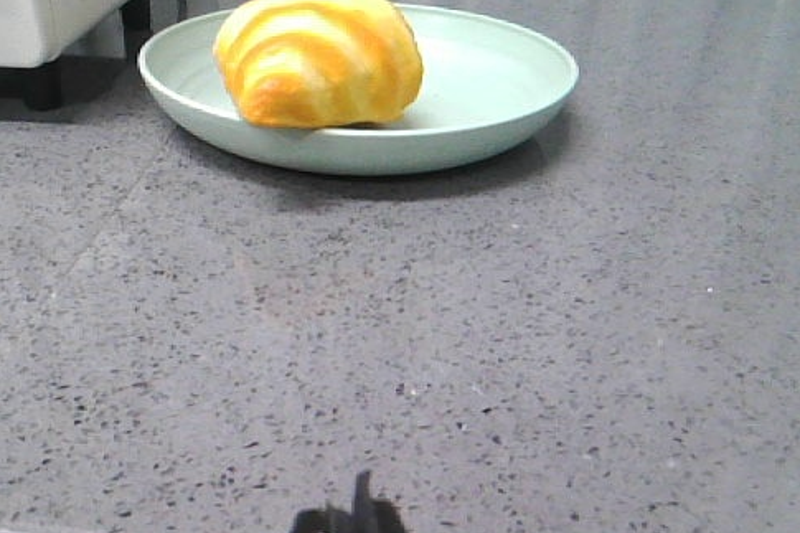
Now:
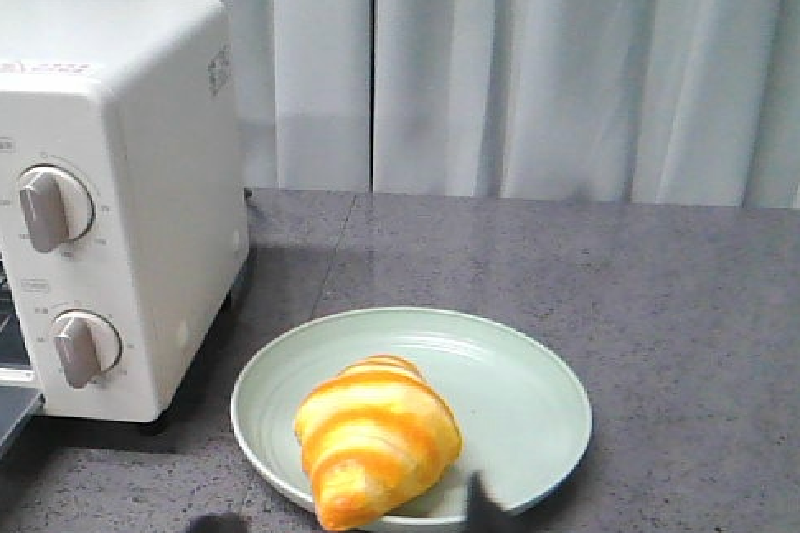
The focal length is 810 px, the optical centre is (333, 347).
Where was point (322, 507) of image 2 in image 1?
[244, 97]
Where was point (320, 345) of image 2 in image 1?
hidden
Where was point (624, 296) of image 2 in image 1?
[606, 29]
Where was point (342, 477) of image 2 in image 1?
[271, 61]
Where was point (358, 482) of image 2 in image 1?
[292, 64]
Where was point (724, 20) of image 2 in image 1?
out of view
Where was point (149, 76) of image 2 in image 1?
out of view
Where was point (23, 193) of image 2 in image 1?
out of view
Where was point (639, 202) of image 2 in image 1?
out of view
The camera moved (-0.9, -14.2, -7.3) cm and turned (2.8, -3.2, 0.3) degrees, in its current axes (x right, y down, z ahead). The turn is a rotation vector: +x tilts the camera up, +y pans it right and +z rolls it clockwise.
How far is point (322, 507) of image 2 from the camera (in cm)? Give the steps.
Match in image 1: (244, 97)
Lens distortion: small
Corrected for the turn = (244, 97) rotated by (-2.8, 3.2, -0.3) degrees = (289, 141)
Parallax in y = 141 - 507 = -366 px
Pixels from centre = 141 - 347 = -206 px
Depth = (focal length * move down - pixels from centre * move ahead) / parallax = (810 * (-14.2) - (-206) * (-7.3)) / (-366) = (-11502 - 1503.8) / (-366) = -13005.8 / (-366) = 35.5 cm
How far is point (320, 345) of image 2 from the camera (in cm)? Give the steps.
Match in image 1: hidden, so can't triangulate
Depth ≈ 51.4 cm
